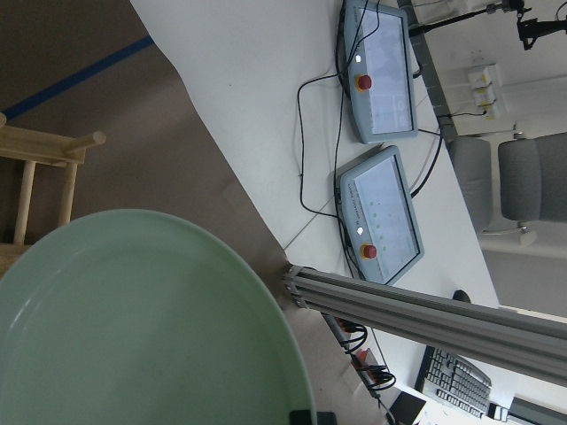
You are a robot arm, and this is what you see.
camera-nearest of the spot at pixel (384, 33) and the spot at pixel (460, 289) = The spot at pixel (384, 33)
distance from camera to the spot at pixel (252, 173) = 717 mm
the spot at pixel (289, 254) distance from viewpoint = 778 mm
